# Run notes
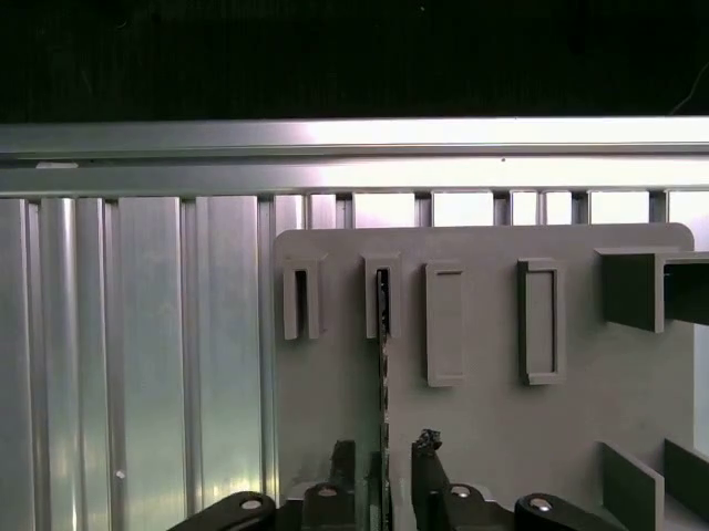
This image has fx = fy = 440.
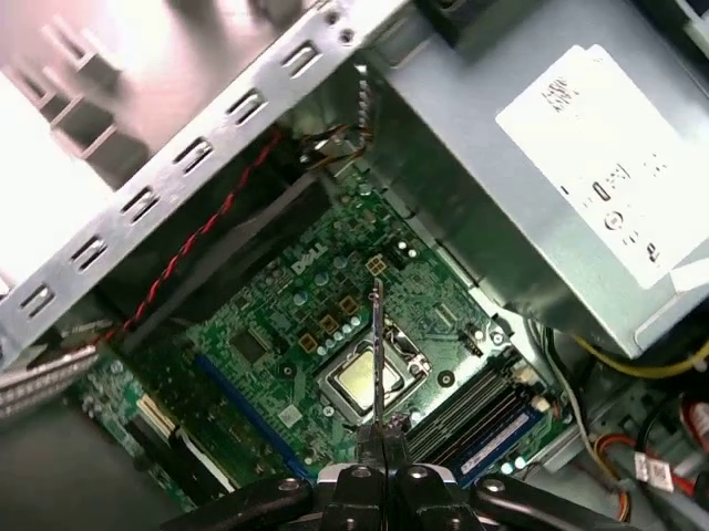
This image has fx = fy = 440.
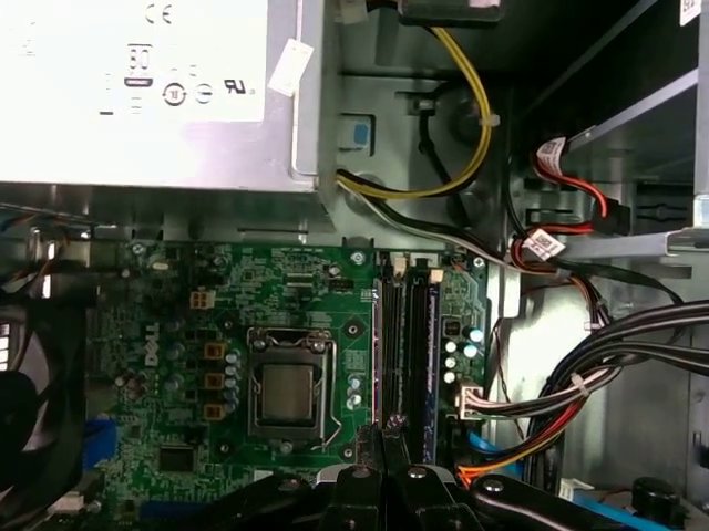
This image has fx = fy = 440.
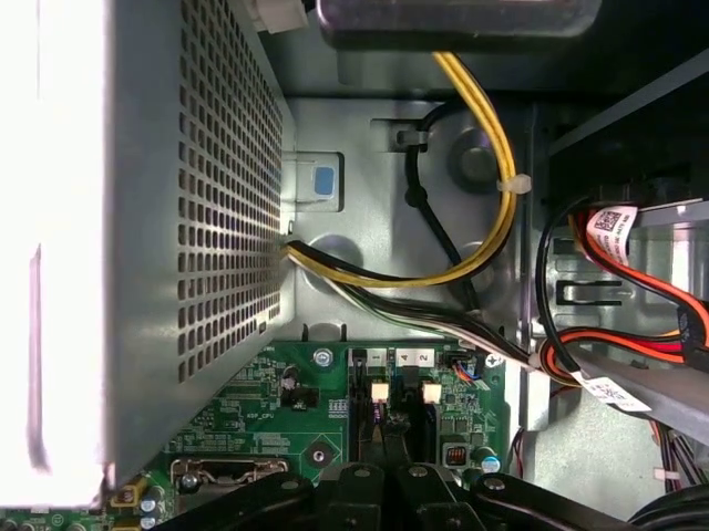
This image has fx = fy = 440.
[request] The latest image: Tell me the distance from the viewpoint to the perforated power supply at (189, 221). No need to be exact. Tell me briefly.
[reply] 69 mm or so.
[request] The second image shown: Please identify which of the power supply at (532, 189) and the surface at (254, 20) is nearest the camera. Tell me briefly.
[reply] That would be the power supply at (532, 189).
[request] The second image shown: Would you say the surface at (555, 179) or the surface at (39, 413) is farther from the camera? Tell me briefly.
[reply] The surface at (39, 413).
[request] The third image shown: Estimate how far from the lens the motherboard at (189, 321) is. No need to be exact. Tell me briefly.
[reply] About 266 mm.
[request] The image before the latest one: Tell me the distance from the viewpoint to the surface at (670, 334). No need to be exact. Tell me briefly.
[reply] Maybe 195 mm.
